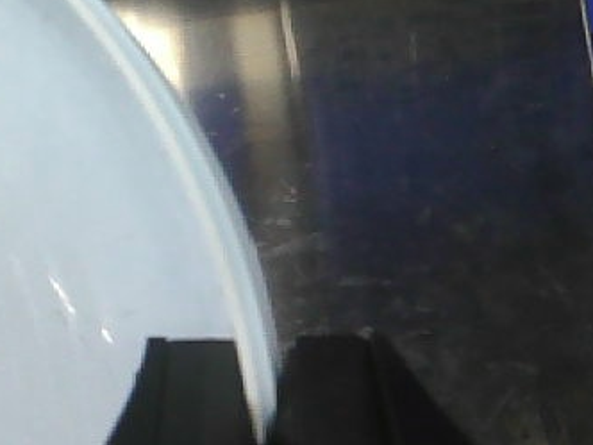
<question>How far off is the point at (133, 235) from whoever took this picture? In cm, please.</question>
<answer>14.9 centimetres.</answer>
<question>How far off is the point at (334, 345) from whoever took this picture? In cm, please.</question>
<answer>10.8 centimetres.</answer>
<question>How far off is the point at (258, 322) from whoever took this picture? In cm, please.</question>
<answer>10.4 centimetres.</answer>
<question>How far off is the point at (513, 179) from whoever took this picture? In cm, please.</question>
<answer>37.0 centimetres.</answer>
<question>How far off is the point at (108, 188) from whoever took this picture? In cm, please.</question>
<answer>15.2 centimetres.</answer>
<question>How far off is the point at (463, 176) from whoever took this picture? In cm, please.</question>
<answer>37.9 centimetres.</answer>
